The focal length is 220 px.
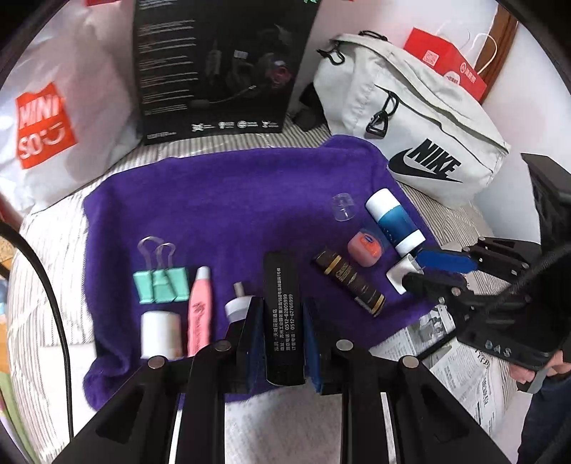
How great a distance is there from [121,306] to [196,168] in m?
0.146

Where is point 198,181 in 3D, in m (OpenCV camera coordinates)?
(-0.084, -0.067, 0.203)

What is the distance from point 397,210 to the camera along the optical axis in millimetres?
213

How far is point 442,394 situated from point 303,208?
0.207 meters

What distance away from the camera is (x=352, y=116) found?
0.814 feet

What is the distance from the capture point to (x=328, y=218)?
23.0 centimetres

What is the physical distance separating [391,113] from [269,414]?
1.140 ft

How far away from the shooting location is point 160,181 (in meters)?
0.185

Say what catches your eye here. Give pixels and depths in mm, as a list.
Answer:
- small white adapter (237, 307): 145 mm
- purple towel (232, 200): 214 mm
- black rectangular box (282, 314): 114 mm

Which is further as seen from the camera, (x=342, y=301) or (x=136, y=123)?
(x=136, y=123)

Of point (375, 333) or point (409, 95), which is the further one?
point (409, 95)

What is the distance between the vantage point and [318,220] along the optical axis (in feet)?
0.738

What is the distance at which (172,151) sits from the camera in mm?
246

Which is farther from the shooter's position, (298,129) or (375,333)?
(298,129)

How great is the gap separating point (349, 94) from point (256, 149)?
15.5cm

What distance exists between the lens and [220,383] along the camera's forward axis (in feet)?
0.202

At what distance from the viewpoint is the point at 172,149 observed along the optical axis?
0.810 ft

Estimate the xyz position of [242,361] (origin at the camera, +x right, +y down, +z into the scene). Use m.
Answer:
(-0.015, 0.041, 0.072)
